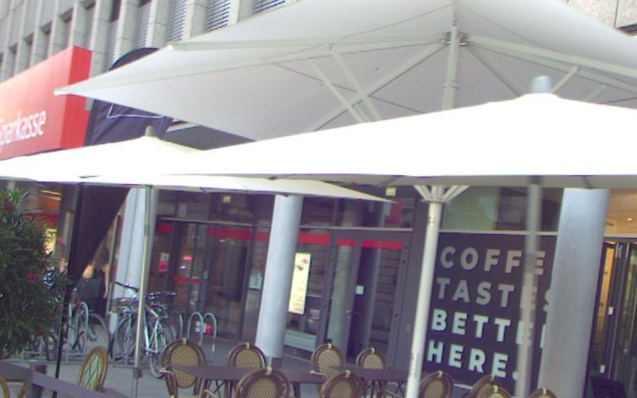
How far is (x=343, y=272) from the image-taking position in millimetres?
18399

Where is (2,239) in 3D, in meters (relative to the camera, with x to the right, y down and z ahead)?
(-2.22, 0.28, 5.56)

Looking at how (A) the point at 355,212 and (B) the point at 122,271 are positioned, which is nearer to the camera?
(B) the point at 122,271

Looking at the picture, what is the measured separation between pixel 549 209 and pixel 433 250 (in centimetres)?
324

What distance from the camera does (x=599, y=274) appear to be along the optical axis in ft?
24.0

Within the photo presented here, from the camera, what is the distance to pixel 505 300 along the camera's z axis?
11784 millimetres

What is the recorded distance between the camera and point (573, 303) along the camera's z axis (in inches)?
284

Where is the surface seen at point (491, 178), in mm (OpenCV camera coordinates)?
(429, -44, 1996)

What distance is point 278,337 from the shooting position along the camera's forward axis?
37.0ft

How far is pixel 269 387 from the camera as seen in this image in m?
5.41

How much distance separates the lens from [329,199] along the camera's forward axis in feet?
64.4

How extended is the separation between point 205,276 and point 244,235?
1575 millimetres

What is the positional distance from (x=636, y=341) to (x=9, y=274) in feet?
27.7

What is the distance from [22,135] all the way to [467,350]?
37.6ft

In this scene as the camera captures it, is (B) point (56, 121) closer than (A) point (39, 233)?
No

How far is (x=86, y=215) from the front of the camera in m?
6.42

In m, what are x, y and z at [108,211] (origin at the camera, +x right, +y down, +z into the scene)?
(-1.72, 0.10, 6.49)

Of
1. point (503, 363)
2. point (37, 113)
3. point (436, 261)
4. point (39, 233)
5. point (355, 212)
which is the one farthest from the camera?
point (355, 212)

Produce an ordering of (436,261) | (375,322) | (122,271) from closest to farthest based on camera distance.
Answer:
(436,261)
(122,271)
(375,322)

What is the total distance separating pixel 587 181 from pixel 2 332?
4706 millimetres

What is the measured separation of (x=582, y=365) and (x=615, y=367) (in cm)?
339

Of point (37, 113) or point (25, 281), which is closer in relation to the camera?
point (25, 281)

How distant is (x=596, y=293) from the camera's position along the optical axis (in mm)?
7301
